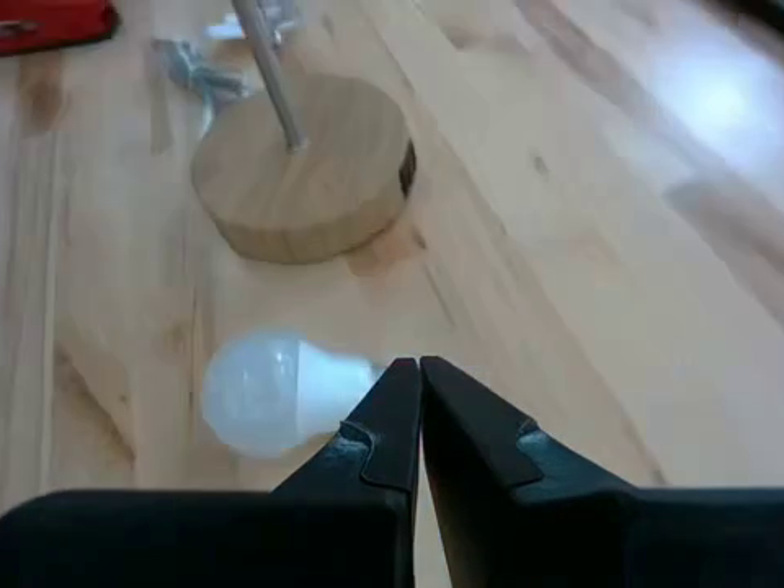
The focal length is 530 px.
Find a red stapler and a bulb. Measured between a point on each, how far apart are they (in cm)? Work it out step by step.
Red stapler: at (2, 26), depth ≈ 51.5 cm
Bulb: at (285, 386), depth ≈ 23.0 cm
Difference in the image plane ≈ 44.4 cm
Depth difference = 51.5 − 23.0 = 28.5 cm
Distance = √(difference in the image plane² + depth difference²) = √(44.4² + 28.5²) = 52.8 cm
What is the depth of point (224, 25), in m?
0.450
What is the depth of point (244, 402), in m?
0.232
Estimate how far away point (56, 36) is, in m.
0.507
